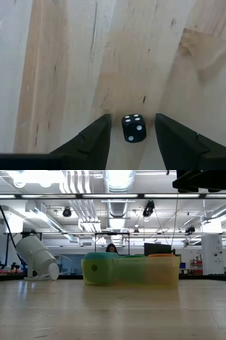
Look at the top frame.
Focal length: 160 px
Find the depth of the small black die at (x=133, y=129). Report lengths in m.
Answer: Roughly 0.106 metres
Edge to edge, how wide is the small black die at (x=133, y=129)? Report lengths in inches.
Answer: Roughly 0.6 inches
